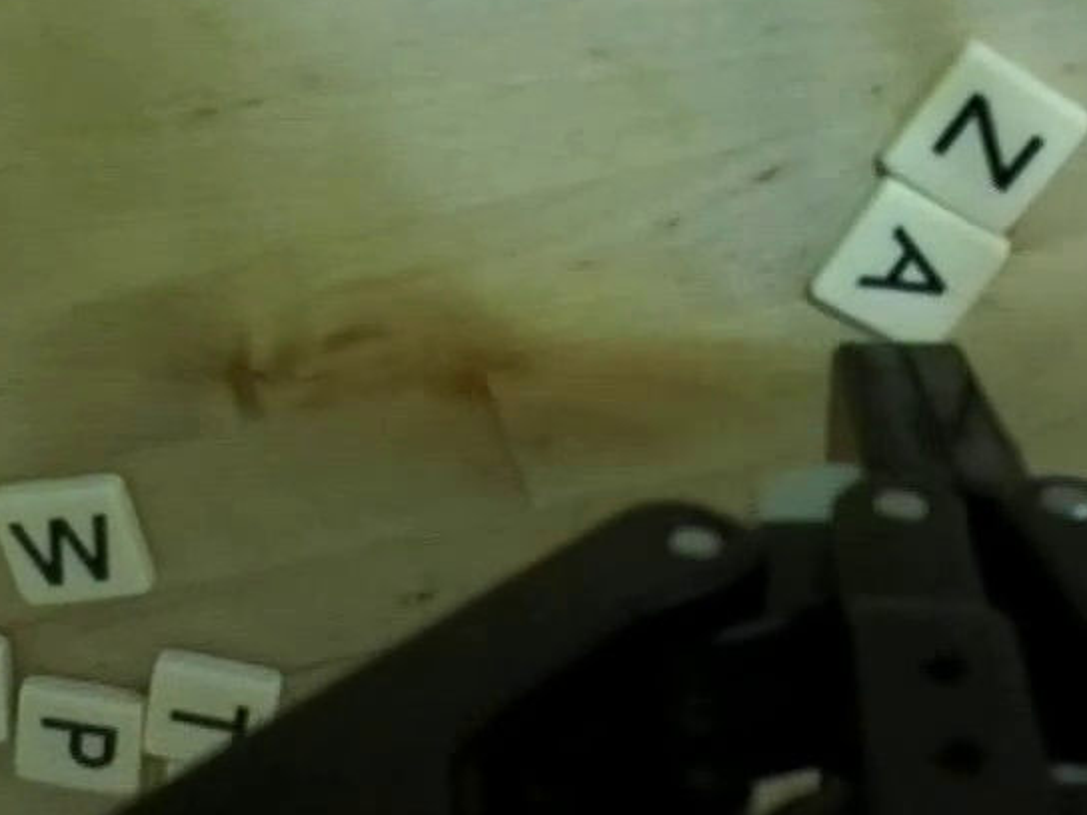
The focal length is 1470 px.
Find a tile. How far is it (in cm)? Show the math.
Pixel: (992, 132)
Edge pixels: (944, 205), (1031, 73)
Size in the image = sqrt((1031 - 944)^2 + (205 - 73)^2) = 158 px
True size ≈ 1.9 cm
Depth = focal length * true size / size in the image = 1470 * 1.9 / 158 = 17.7 cm
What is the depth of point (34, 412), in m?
0.201
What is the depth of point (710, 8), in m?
0.175
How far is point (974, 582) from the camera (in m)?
0.115
